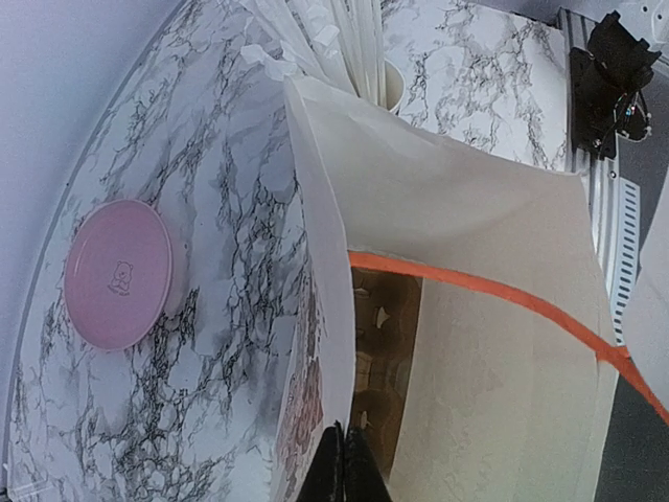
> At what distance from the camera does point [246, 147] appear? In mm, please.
426 mm
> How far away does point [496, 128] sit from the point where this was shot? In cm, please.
39.2 cm
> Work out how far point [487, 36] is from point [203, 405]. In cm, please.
63.3 cm
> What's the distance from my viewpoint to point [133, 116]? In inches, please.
18.6 in
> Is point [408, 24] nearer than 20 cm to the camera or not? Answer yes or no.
no
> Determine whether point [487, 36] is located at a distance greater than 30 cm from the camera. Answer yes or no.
yes
